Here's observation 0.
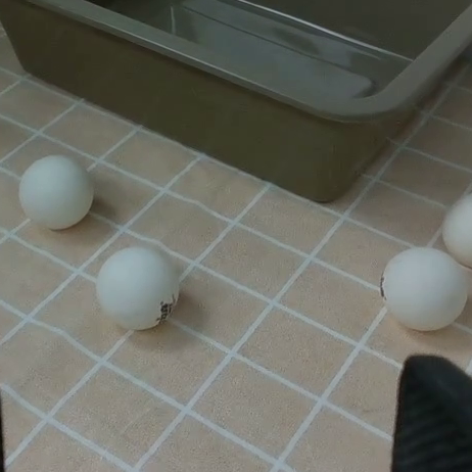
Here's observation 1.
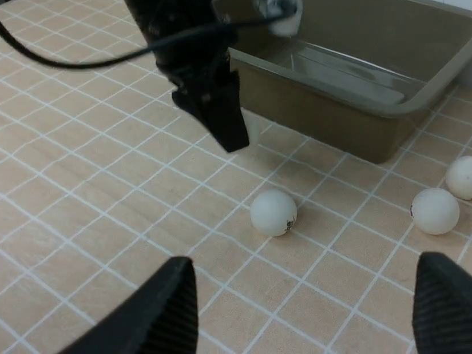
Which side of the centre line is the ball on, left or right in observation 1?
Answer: Right
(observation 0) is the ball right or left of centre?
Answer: Left
